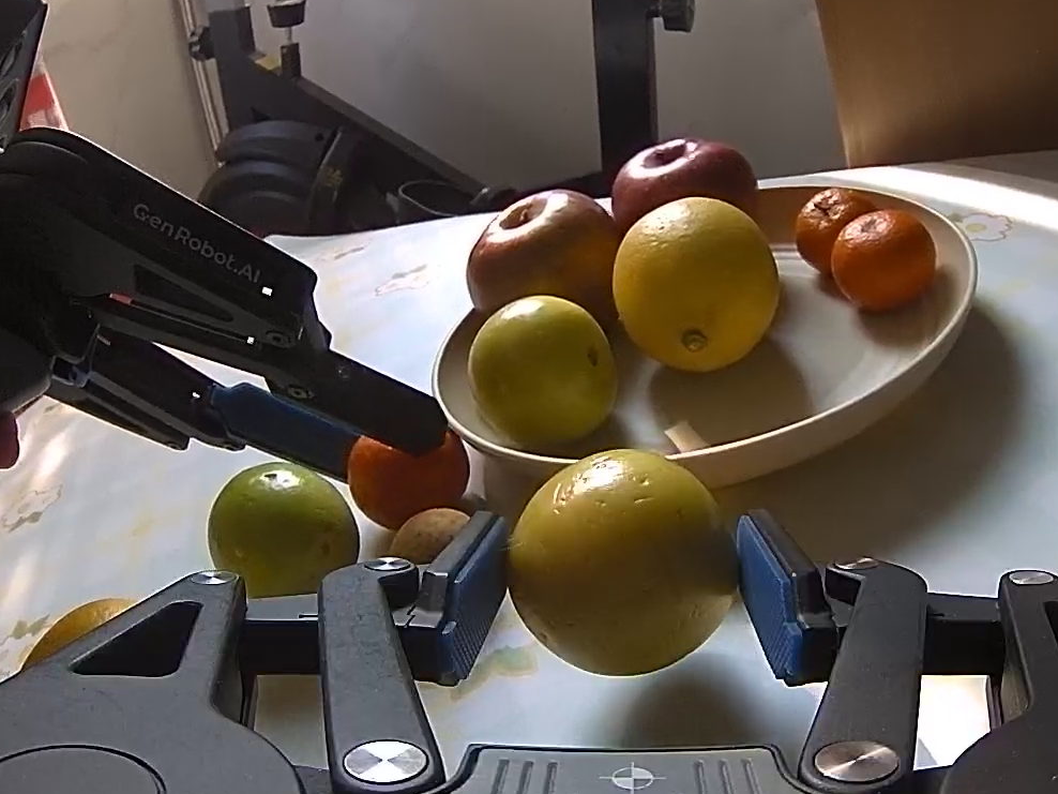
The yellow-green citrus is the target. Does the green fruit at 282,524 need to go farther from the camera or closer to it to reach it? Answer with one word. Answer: closer
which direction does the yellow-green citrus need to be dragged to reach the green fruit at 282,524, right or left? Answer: left
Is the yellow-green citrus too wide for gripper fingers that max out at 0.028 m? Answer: yes
